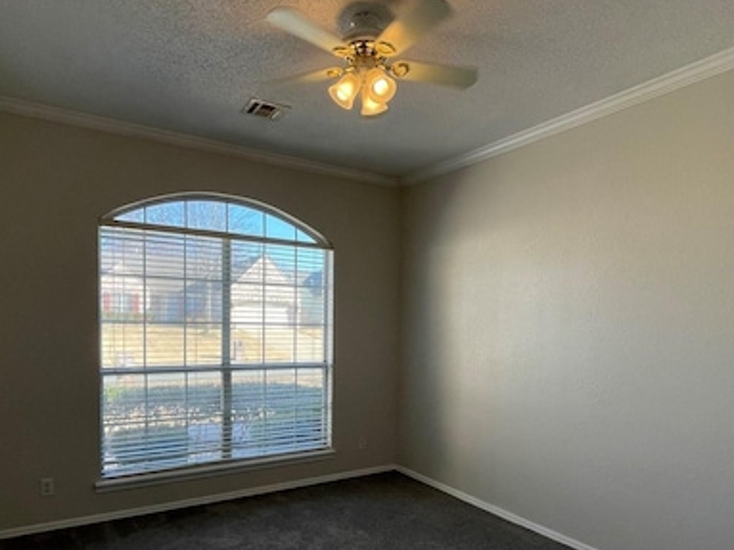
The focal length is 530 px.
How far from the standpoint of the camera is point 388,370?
16.1 ft

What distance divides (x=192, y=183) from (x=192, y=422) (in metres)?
1.82

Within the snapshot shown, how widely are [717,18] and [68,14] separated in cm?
283

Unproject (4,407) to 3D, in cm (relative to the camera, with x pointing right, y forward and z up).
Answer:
(-232, 328, -86)

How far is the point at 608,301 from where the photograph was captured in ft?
10.5

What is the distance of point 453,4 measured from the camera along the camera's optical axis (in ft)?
7.83

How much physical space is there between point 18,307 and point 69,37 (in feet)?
5.68

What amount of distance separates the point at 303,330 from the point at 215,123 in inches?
70.0

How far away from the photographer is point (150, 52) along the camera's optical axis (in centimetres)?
280

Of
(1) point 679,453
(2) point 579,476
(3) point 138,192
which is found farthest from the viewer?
(3) point 138,192

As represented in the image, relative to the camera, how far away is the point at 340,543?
10.5ft

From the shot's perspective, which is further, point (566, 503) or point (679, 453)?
point (566, 503)

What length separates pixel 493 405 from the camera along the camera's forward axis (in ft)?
12.8

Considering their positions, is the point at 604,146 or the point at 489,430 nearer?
the point at 604,146

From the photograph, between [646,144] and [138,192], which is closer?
[646,144]

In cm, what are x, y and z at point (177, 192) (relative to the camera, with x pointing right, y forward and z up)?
(-140, 400, 58)

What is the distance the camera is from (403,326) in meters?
4.95

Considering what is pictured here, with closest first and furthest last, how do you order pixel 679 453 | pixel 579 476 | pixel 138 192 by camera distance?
pixel 679 453, pixel 579 476, pixel 138 192

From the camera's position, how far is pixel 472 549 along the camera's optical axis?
10.3 feet

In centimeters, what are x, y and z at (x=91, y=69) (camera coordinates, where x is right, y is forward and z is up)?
(-148, 300, 107)

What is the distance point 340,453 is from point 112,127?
3.12 metres

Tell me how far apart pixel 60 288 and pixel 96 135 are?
1.08 metres

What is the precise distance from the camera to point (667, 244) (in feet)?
9.60
